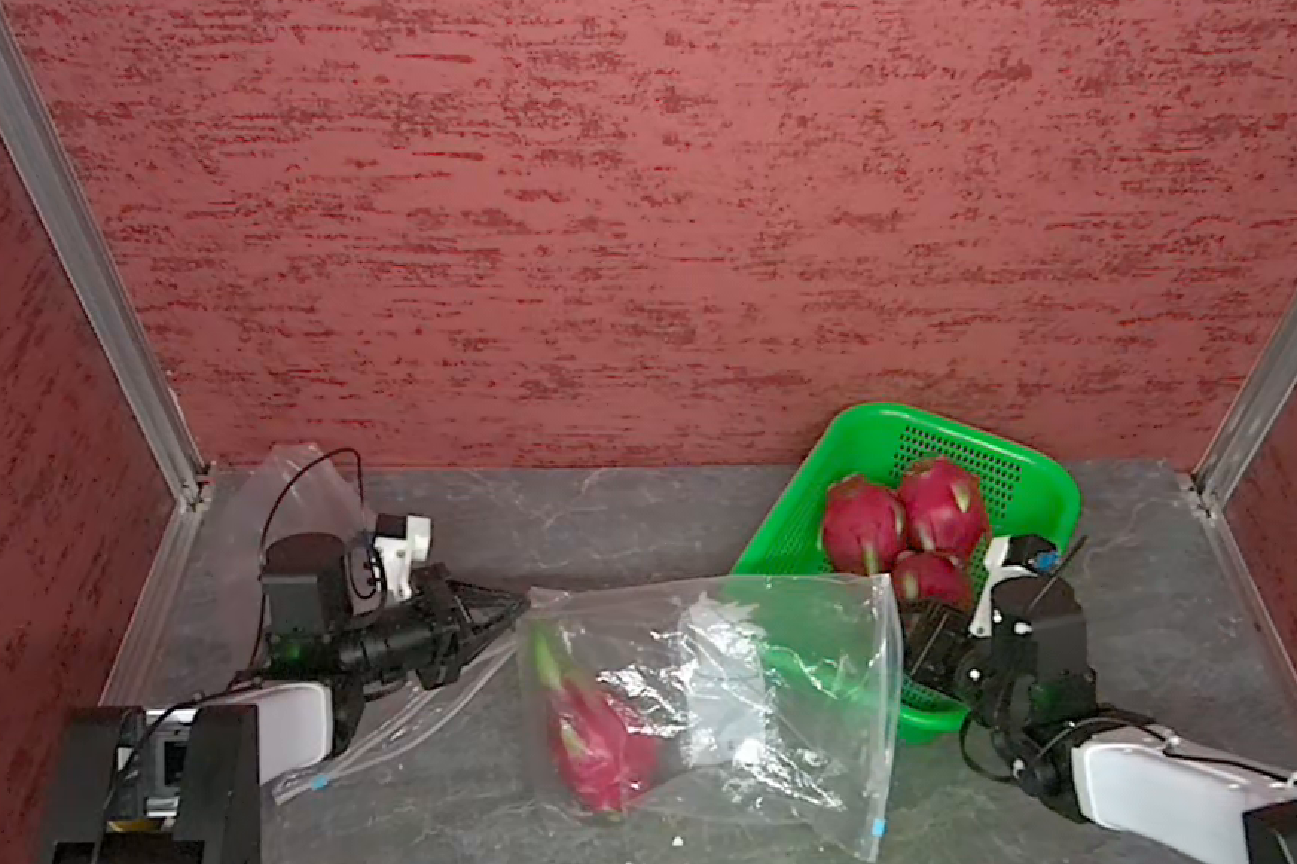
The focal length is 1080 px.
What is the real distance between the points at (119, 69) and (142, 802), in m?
0.67
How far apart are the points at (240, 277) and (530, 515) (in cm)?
38.0
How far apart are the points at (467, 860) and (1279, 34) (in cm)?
97.0
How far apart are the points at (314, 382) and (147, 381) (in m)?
0.17
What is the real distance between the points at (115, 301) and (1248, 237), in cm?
110.3
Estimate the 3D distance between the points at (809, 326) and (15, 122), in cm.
74.1
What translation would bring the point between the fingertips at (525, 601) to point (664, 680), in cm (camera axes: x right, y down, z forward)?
12.0, 6.2, -6.5
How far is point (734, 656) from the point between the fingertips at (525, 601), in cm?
19.8
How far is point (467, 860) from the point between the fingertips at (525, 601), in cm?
23.2
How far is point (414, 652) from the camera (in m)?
0.86
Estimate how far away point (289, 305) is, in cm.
109.1
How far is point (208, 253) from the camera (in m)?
1.05
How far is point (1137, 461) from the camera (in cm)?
125.5
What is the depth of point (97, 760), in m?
0.54
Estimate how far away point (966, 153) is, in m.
0.96
